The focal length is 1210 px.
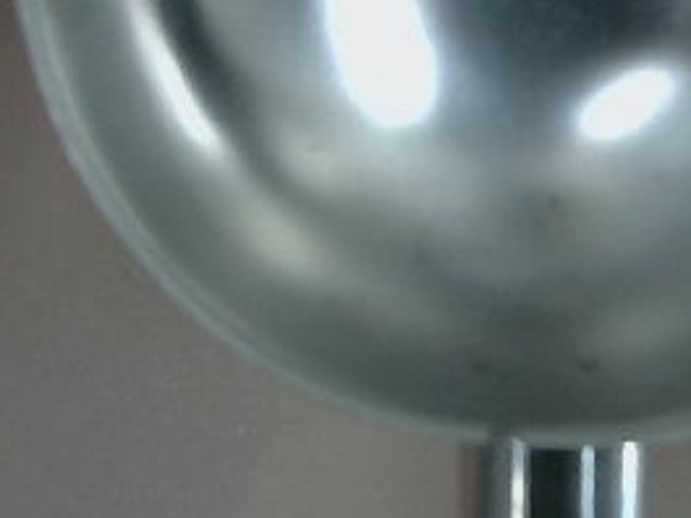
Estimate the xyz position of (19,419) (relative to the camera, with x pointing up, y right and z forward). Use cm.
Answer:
(-5.2, -10.6, 40.4)

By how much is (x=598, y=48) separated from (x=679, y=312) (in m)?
0.03

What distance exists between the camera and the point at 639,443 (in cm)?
10.9

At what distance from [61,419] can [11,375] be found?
25 mm

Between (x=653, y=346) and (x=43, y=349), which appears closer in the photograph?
(x=653, y=346)

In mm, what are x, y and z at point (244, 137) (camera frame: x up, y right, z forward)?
(13, -11, 132)

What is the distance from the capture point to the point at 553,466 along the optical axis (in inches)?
4.08

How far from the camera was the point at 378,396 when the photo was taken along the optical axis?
11.6 cm

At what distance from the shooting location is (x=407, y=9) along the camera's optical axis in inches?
5.28

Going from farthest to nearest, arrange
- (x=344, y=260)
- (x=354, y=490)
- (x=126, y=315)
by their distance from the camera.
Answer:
(x=354, y=490) > (x=126, y=315) > (x=344, y=260)

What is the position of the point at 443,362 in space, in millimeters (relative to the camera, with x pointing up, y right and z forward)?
(-10, 10, 119)

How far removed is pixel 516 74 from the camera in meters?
0.13

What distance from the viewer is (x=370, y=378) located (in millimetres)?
118

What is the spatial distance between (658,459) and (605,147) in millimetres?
358

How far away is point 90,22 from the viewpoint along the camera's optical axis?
135 mm

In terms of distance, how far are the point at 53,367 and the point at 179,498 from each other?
0.07 metres

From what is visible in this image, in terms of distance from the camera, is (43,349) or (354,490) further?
(354,490)

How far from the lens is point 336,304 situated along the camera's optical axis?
0.410 feet

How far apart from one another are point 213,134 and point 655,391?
0.05m

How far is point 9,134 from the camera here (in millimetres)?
340

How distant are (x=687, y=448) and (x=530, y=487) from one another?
15.05 inches

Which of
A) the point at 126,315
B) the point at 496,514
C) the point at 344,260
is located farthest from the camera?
the point at 126,315

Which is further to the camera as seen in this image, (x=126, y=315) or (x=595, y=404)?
(x=126, y=315)
